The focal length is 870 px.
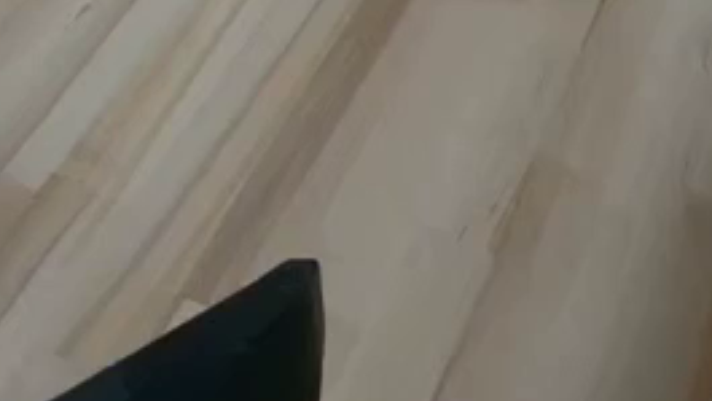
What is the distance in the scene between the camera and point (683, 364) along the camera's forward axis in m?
0.461

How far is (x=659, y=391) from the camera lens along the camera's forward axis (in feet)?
1.487

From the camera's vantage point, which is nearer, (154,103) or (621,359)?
(621,359)

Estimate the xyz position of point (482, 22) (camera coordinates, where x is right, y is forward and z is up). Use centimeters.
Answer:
(8.3, 55.5, 11.5)

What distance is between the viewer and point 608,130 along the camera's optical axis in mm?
523

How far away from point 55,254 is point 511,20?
0.305 m

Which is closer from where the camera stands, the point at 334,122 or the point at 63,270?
the point at 63,270

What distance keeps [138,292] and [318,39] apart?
0.186m

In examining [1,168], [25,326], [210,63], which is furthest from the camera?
[210,63]

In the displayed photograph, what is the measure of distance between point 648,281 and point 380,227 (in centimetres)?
15.5

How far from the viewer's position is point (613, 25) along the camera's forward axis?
56.1cm

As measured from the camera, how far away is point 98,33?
1.746ft

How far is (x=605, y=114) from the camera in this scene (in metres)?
0.529

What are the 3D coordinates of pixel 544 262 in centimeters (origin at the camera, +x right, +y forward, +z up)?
(10.6, 48.2, -3.5)

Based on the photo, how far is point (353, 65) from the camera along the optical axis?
0.533 m

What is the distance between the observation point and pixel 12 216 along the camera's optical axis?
47.8cm

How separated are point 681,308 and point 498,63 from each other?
0.187m

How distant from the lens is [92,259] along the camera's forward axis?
18.49 inches

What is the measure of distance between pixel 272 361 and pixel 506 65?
18.75 inches

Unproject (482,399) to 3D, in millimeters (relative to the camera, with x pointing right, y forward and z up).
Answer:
(66, 447, -102)

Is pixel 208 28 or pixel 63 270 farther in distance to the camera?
pixel 208 28

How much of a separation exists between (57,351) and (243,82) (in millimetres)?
178

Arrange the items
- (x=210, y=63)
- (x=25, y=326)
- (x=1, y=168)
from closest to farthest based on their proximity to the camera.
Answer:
1. (x=25, y=326)
2. (x=1, y=168)
3. (x=210, y=63)
